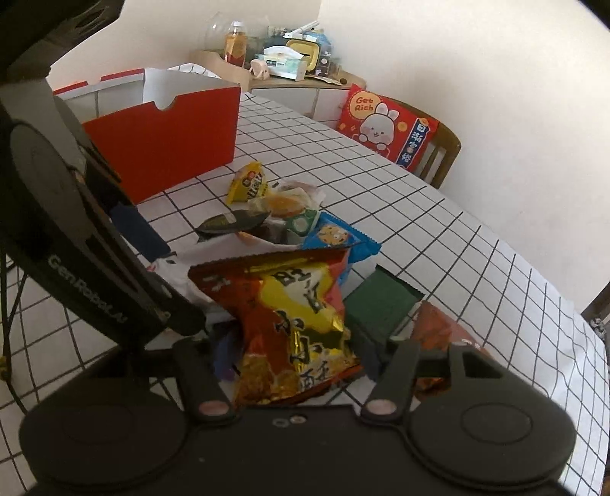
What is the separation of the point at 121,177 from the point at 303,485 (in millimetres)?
288

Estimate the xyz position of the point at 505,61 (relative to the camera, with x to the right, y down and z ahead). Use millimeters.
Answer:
(690, -667, 580)

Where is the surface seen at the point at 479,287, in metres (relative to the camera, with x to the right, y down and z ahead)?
(0.208, 0.031, 0.280)

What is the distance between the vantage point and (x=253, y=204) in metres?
0.264

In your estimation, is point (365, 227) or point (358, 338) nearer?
point (358, 338)

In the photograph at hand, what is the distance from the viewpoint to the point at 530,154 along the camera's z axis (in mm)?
674

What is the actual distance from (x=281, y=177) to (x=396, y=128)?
0.720 meters

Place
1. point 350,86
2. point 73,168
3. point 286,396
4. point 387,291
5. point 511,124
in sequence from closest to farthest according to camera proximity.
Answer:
point 73,168, point 286,396, point 387,291, point 511,124, point 350,86

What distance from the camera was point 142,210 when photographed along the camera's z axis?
0.259 meters

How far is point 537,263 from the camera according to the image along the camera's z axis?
791 millimetres

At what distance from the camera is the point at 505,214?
0.828 m

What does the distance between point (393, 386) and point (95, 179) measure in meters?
0.165

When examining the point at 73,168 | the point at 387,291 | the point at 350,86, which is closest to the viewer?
the point at 73,168

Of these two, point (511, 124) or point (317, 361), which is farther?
point (511, 124)

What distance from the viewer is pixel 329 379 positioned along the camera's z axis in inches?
5.08

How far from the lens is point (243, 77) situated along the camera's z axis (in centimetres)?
63.3

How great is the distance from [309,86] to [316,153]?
1.723ft

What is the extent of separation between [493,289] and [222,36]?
0.954 metres

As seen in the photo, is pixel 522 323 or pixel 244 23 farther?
pixel 244 23

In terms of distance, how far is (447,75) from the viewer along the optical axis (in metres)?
0.757

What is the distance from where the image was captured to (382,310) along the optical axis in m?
0.219

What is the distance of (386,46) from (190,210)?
1.075 meters

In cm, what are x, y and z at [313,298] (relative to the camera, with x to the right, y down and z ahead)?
(0.6, 1.7, 12.8)
